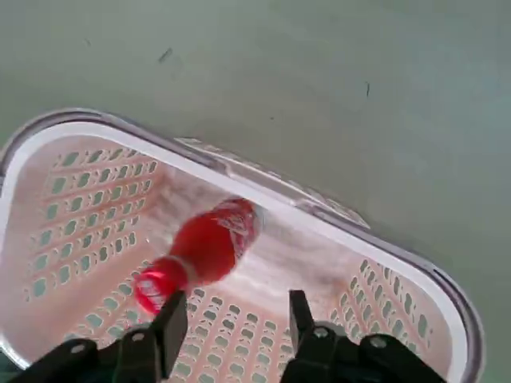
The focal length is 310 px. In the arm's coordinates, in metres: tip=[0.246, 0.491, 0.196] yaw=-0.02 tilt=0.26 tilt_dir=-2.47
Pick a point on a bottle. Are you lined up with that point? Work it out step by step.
Bottle: pixel (211, 241)
Spot straight below the gripper: (284, 195)
Gap right in the image ≈ -0.037 m
Gap up in the image ≈ 0.000 m
Image right, in the arm's axes = (cos(yaw), sin(yaw)) = (cos(-0.02), sin(-0.02)) = (1.000, -0.020)
Image up, in the arm's axes = (-sin(yaw), cos(yaw)) = (0.020, 1.000)
Move = gap right × image right + gap up × image up = -0.037 × (1.000, -0.020) + 0.000 × (0.020, 1.000) = (-0.037, 0.001) m
Target = tip + move = (0.246, 0.491) + (-0.037, 0.001) = (0.209, 0.492) m
Length of the move = √((-0.037)² + 0.001²) = 0.037 m
Lined up (within 0.02 m)? 0.037 ≥ 0.02, so no
